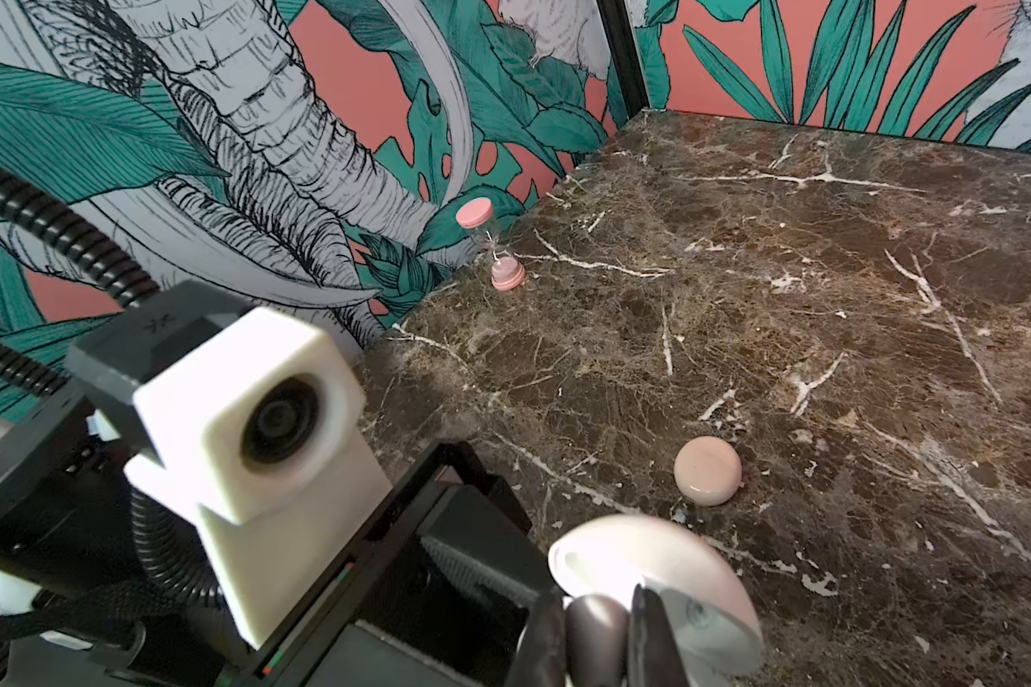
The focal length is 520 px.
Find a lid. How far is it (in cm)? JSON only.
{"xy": [624, 550], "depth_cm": 11.3}
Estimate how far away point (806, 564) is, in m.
0.336
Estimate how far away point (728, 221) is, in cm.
58.9
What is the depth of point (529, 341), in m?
0.566
